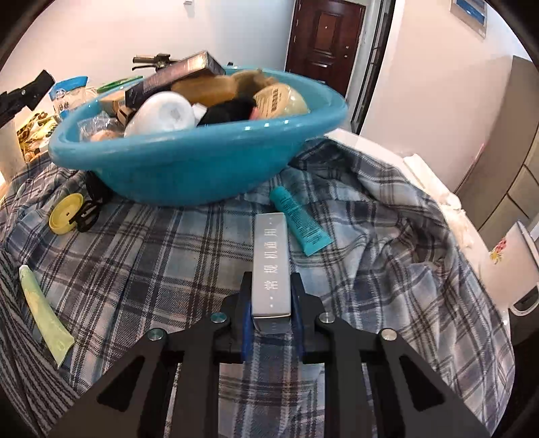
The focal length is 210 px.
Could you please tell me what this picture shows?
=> A black gripper reaches over a dark plaid cloth toward a silvery-grey, bar-shaped object, with a large teal basin full of assorted items behind it.
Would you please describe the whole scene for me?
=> A dark plaid cloth covers a surface that holds a large teal basin filled with assorted items, along with a small teal object, a pale green object and a round yellow one. Black gripper fingers come in from the bottom around a silvery-grey bar-shaped object. A white mug is partly visible at the right, and a dark brown door and pale walls are in the background.
Determine the physical width of the object @ 272,266. (in cm) Round it.
=> 2 cm
